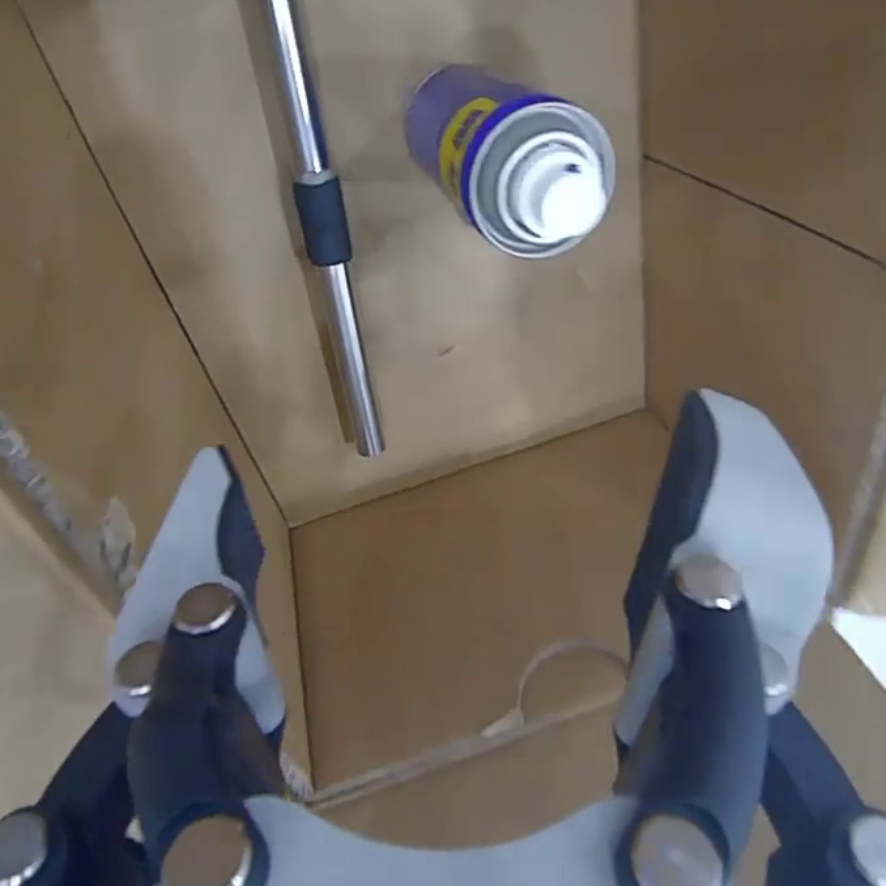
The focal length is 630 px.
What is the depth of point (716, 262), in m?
0.252
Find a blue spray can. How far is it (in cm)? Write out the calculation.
Pixel: (515, 166)
Edges: (479, 235), (531, 91)
Span in the image = √((531 − 479)² + (235 − 91)²) = 153 px
Actual span ≈ 4.4 cm
Depth = focal length × actual span / span in the image = 630 × 4.4 / 153 = 18.1 cm
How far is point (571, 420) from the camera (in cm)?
35.9
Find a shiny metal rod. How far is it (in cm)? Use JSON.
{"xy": [307, 160], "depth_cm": 24.2}
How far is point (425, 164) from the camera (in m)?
0.233
